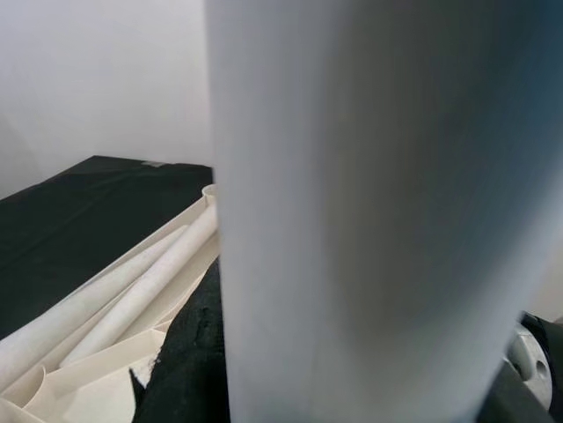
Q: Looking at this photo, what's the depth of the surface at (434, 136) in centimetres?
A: 4.9 cm
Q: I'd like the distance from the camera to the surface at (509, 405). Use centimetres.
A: 6.2 cm
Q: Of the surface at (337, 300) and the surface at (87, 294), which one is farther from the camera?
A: the surface at (87, 294)
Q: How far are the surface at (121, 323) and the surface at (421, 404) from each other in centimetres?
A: 41.0 cm
